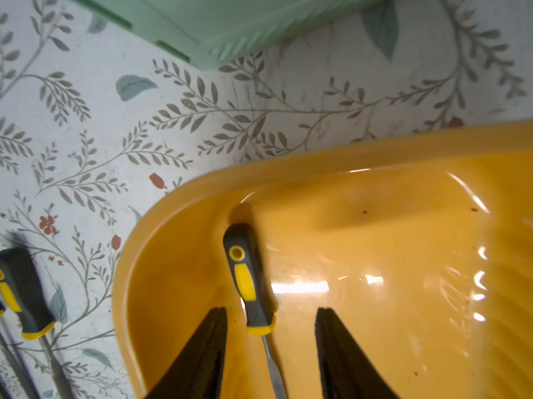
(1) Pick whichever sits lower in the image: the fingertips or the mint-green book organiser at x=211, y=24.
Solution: the fingertips
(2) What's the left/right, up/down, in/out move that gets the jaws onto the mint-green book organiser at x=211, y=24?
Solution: left: 22mm, up: 99mm, forward: 31mm
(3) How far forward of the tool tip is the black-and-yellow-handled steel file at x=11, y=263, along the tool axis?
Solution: approximately 49mm
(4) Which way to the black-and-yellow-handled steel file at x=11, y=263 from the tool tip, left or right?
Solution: left
